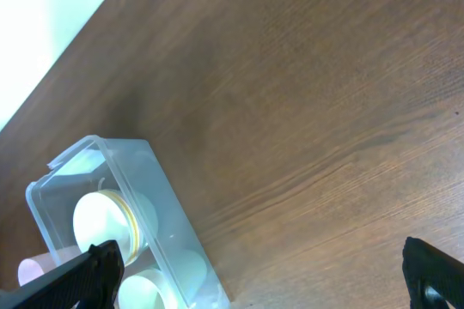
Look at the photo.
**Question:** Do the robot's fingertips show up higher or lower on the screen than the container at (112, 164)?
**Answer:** lower

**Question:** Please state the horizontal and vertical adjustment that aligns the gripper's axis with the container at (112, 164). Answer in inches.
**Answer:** left 7.2 inches; down 3.5 inches

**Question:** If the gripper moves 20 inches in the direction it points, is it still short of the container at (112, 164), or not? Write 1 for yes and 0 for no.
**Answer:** 0

